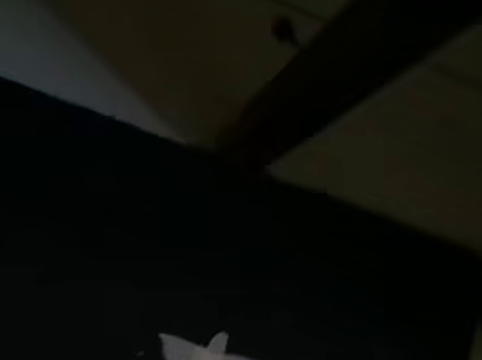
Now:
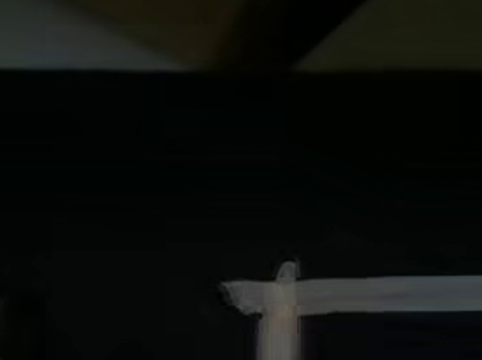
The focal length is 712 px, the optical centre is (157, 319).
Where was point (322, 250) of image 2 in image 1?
[255, 333]
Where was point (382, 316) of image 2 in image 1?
out of view
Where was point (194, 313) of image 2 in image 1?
[126, 353]
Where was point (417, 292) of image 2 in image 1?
out of view
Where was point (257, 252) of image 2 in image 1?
[199, 316]
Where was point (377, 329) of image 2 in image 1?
out of view
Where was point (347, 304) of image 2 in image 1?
out of view
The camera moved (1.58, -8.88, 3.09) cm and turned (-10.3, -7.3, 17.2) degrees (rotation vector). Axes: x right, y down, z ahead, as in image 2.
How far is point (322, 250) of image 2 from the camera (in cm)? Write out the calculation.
Same point in image 1: (255, 333)
Lens distortion: small
Without the rotation = (255, 333) rotated by (10.3, 7.3, -17.2) degrees = (331, 159)
Parallax in y = 159 - 250 = -91 px
Pixels from centre = 159 - 319 = -160 px
Depth = (focal length × move down - pixels from centre × move ahead) / parallax = (712 × (-8.88) - (-160) × 3.09) / (-91) = (-6322.56 - (-494.4)) / (-91) = -5828.16 / (-91) = 64.0 cm
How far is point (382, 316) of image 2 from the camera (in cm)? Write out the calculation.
Same point in image 1: out of view, so can't triangulate
Depth by eye ≈ 66.2 cm
